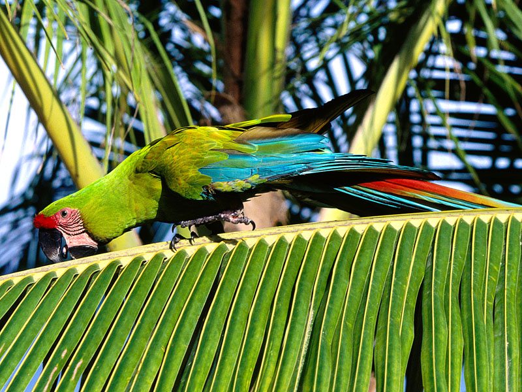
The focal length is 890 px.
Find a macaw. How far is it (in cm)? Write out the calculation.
Position in the image: (236, 178)
Edge pixels: (34, 220), (510, 204)
Apparent size = √((510 - 34)² + (220 - 204)²) = 476 px
Real size ≈ 73.0 cm
Depth = focal length × real size / apparent size = 890 × 73.0 / 476 = 136.5 cm
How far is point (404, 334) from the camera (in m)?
1.01
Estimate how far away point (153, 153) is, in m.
1.40
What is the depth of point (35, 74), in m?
1.30
